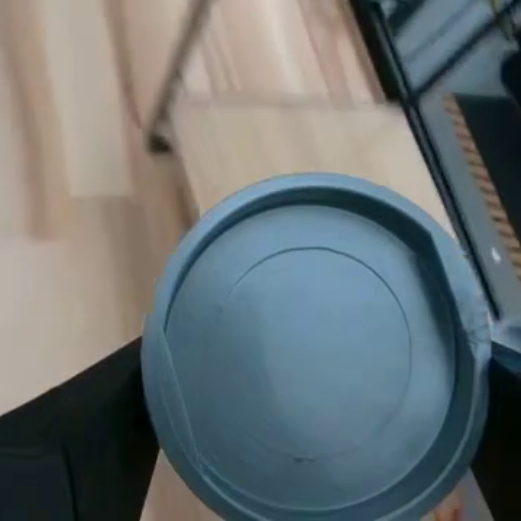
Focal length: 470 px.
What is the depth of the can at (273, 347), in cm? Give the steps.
True size ≈ 6.3 cm
Endpoints: (142, 347), (489, 347)
Size in the image = 489 - 142 = 347 px
Depth = focal length × true size / size in the image = 470 × 6.3 / 347 = 8.5 cm
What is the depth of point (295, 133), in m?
0.31
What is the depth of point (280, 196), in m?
0.09
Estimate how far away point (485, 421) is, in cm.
8.6
